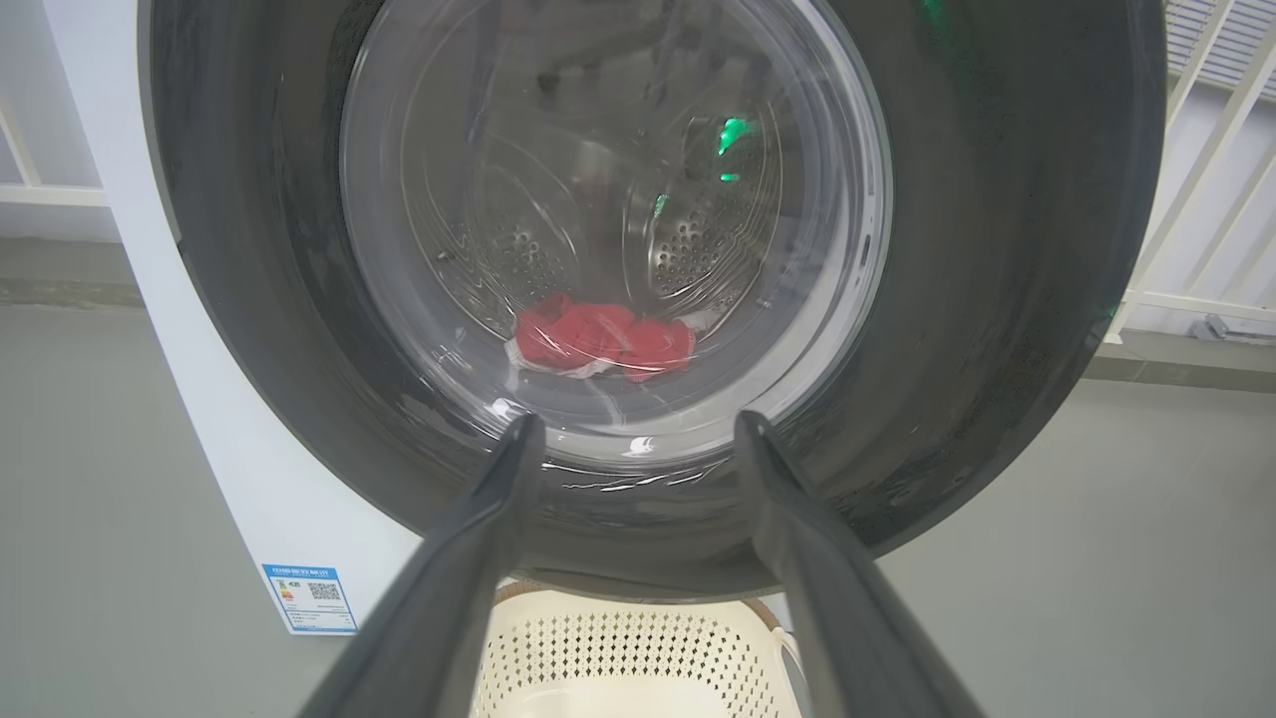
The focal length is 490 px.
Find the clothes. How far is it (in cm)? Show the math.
Pixel: (597, 338)
Opposite edges: (514, 326), (691, 357)
Size in the image = sqrt((691 - 514)**2 + (357 - 326)**2) = 180 px
True size ~ 15.1 cm
Depth = focal length * true size / size in the image = 490 * 15.1 / 180 = 41.1 cm
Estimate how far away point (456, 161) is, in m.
0.330
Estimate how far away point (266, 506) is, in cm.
41.3
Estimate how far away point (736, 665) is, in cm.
49.7
